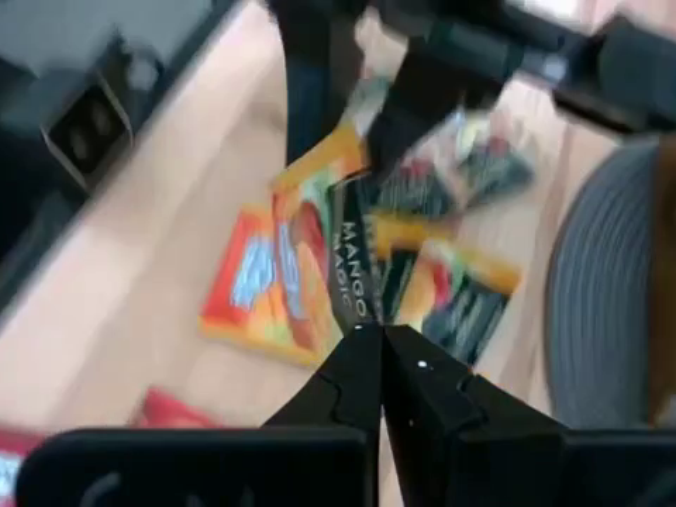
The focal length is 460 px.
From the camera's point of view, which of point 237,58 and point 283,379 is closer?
point 283,379

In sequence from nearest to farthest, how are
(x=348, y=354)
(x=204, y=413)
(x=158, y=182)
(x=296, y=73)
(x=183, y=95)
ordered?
(x=348, y=354), (x=296, y=73), (x=204, y=413), (x=158, y=182), (x=183, y=95)

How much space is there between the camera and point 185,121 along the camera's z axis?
0.264 m

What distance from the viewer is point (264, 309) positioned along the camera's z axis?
0.660 ft

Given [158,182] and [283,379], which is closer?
[283,379]

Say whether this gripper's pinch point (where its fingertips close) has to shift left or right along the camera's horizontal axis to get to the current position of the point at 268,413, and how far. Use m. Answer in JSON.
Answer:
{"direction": "left", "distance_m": 0.039}

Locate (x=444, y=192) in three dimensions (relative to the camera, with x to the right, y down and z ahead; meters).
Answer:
(0.054, -0.031, 0.234)

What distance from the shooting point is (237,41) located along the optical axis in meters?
0.297

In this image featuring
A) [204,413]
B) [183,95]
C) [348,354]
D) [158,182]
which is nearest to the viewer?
[348,354]

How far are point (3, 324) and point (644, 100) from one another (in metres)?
0.259

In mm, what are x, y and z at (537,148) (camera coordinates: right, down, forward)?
(111, -58, 256)

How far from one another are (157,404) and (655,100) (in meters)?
0.201

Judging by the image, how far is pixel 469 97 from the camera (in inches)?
5.80

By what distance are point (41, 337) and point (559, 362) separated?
0.231 meters

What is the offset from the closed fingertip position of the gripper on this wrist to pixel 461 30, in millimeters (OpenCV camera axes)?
(27, -85, 26)

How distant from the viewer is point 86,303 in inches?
8.33

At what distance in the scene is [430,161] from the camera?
0.240m

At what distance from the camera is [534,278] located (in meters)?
0.221

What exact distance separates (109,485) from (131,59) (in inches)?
10.91

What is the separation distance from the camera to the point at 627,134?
155mm

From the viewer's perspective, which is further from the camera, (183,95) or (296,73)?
(183,95)

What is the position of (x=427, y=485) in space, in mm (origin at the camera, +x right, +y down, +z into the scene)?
(14, 36, 71)

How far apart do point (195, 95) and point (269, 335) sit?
161 mm

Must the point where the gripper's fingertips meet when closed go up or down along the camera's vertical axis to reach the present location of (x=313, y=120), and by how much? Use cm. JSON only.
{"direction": "up", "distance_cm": 6.6}

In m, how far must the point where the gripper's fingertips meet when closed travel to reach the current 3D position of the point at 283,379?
0.100

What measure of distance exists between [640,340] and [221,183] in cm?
21.5

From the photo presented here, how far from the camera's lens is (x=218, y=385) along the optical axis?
19.5cm
